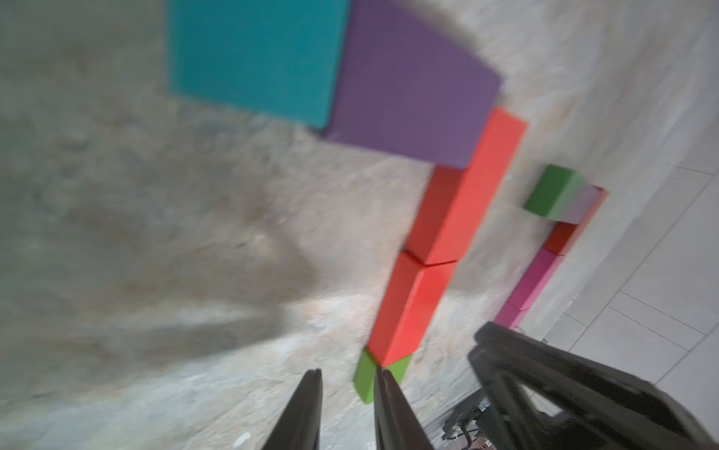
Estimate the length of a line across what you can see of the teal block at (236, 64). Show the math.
True size ≈ 2.9 cm
Edges: (169, 64), (339, 64)
Size in the image = 339 - 169 = 170 px
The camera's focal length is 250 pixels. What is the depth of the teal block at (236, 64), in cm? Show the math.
Distance from the camera = focal length * true size / size in the image = 250 * 2.9 / 170 = 4.3 cm
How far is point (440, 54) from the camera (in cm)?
6.2
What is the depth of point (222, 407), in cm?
10.0
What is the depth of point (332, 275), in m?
0.099
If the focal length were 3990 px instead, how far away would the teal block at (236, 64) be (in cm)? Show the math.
Distance from the camera = focal length * true size / size in the image = 3990 * 2.9 / 170 = 68.1 cm
